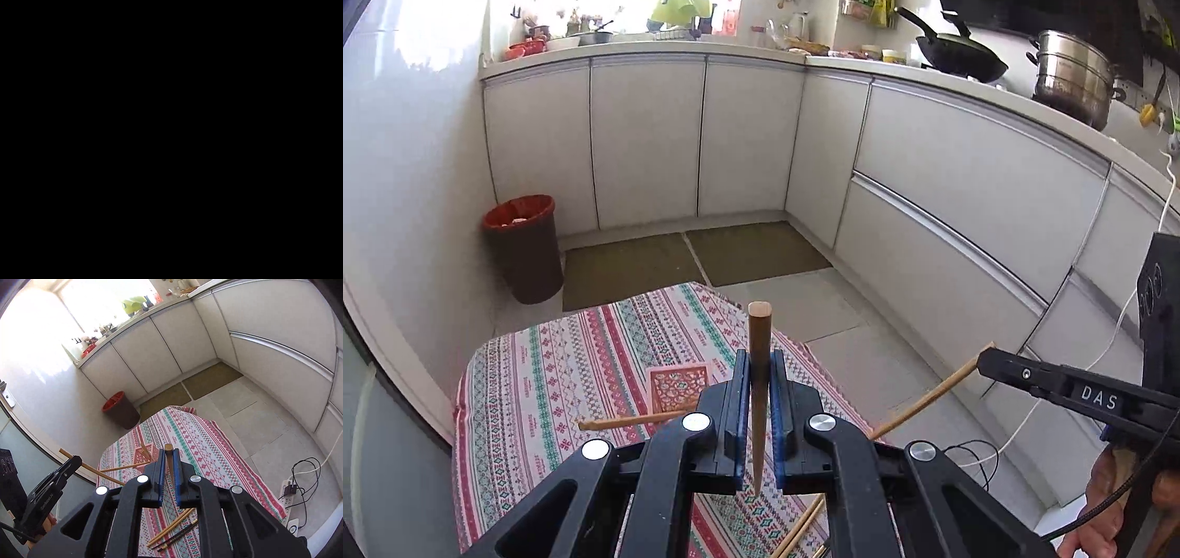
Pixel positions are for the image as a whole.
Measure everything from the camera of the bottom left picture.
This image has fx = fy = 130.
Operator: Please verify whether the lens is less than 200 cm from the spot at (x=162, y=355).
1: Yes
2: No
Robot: 1
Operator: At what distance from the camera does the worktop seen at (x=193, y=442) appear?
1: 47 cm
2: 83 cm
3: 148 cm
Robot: 1
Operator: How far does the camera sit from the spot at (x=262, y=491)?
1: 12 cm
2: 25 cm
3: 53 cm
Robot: 2
